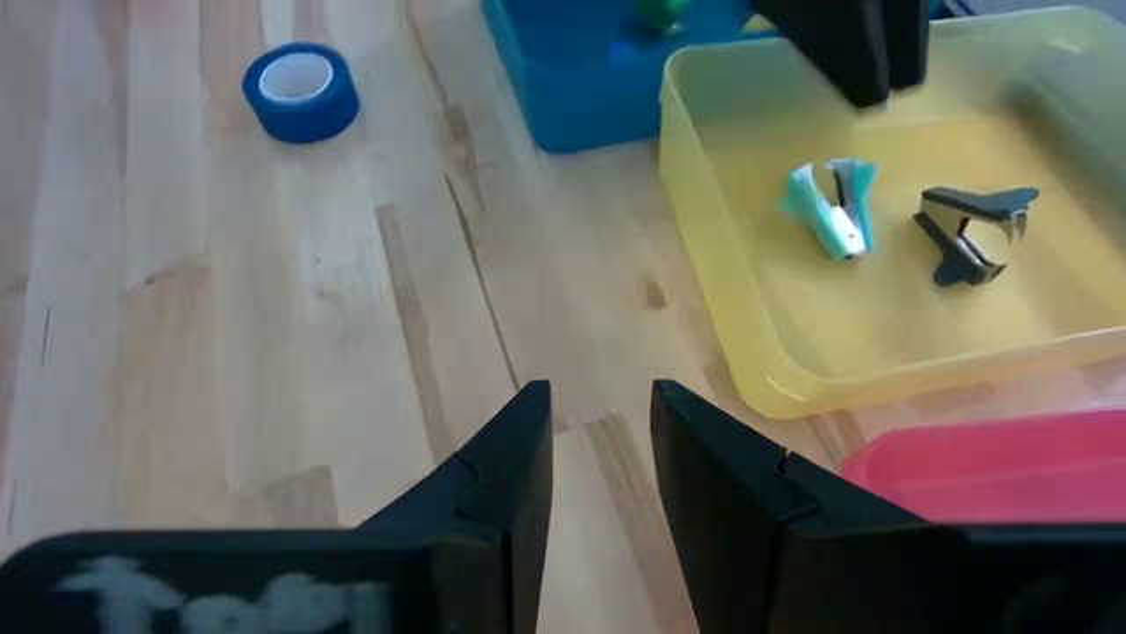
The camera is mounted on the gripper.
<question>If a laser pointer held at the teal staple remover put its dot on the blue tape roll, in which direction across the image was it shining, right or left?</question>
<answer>Left.</answer>
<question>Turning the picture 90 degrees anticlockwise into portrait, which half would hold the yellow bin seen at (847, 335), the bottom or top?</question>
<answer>Top.</answer>
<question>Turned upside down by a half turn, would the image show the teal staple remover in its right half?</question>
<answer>No.</answer>
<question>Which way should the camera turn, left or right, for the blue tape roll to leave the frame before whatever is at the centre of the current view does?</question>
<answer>Right.</answer>
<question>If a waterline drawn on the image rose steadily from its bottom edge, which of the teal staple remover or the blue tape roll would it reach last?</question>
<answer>The blue tape roll.</answer>
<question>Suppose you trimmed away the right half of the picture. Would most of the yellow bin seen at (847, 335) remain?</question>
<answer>No.</answer>
